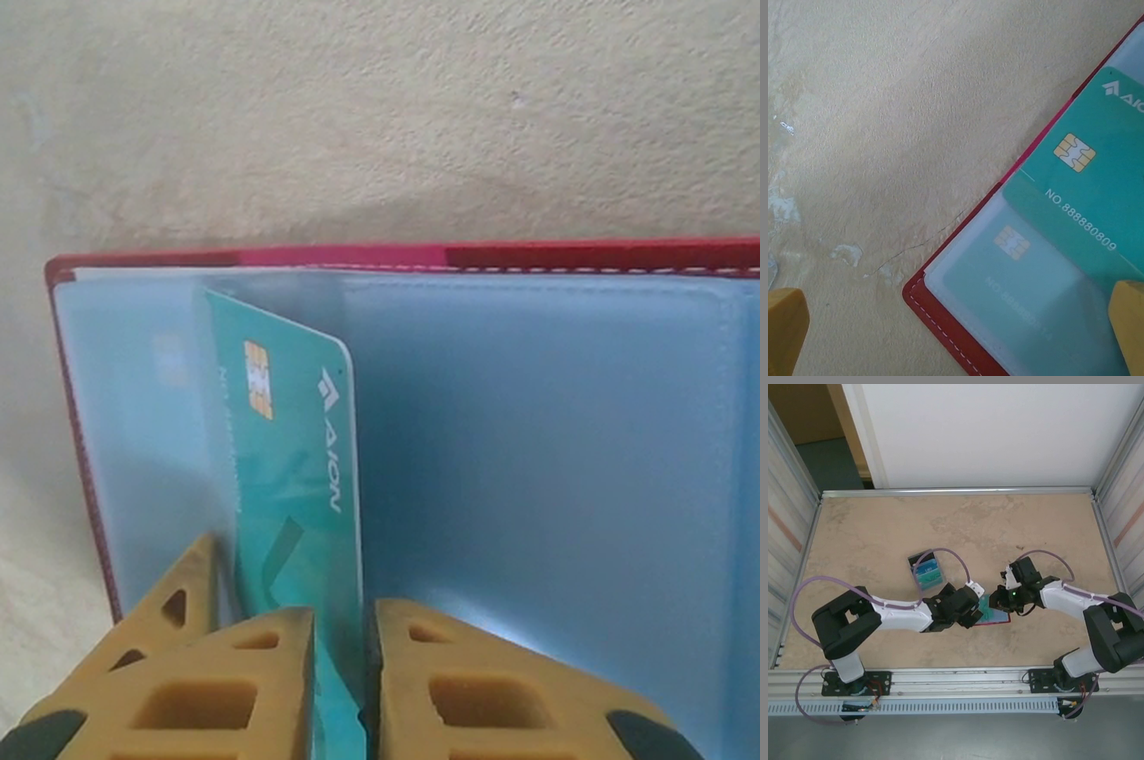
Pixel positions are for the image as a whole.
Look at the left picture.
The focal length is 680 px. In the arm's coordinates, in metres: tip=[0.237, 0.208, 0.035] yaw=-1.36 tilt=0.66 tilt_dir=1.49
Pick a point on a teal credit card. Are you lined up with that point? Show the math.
Teal credit card: at (286, 464)
Going straight down, the gripper lands at: (352, 628)
Error right in the picture ≈ -0.015 m
Error up in the picture ≈ 0.020 m
Picture right, in the arm's axes = (cos(yaw), sin(yaw)) = (cos(-1.36), sin(-1.36)) = (0.209, -0.978)
Picture up, in the arm's axes = (-sin(yaw), cos(yaw)) = (0.978, 0.209)
Move = error right × picture right + error up × picture up = -0.015 × (0.209, -0.978) + 0.020 × (0.978, 0.209) = (0.016, 0.019) m
Goal = tip + move = (0.237, 0.208) + (0.016, 0.019) = (0.253, 0.227) m
Length of the move = √(0.016² + 0.019²) = 0.025 m
Lined up (within 0.02 m)? 0.025 ≥ 0.02, so no
